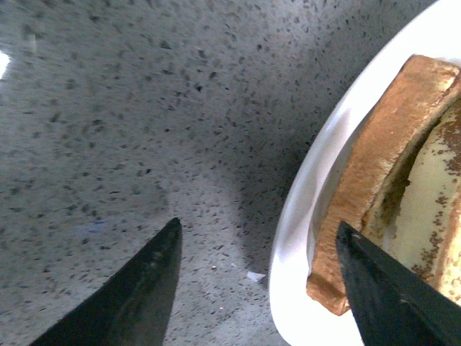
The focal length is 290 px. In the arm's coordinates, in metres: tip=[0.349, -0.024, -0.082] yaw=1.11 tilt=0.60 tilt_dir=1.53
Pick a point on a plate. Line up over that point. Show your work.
Plate: pixel (303, 321)
Going straight down, the gripper lands at: (223, 215)
Gap right in the picture ≈ 0.033 m
Gap up in the picture ≈ -0.053 m
Picture right, in the arm's axes = (cos(yaw), sin(yaw)) = (cos(1.11), sin(1.11)) = (0.445, 0.896)
Picture up, in the arm's axes = (-sin(yaw), cos(yaw)) = (-0.896, 0.445)
Move = gap right × picture right + gap up × picture up = 0.033 × (0.445, 0.896) + (-0.053) × (-0.896, 0.445) = (0.062, 0.006) m
Target = tip + move = (0.349, -0.024) + (0.062, 0.006) = (0.411, -0.018) m
Length of the move = √(0.062² + 0.006²) = 0.062 m
Lined up already (within 0.02 m)? 0.062 ≥ 0.02, so no
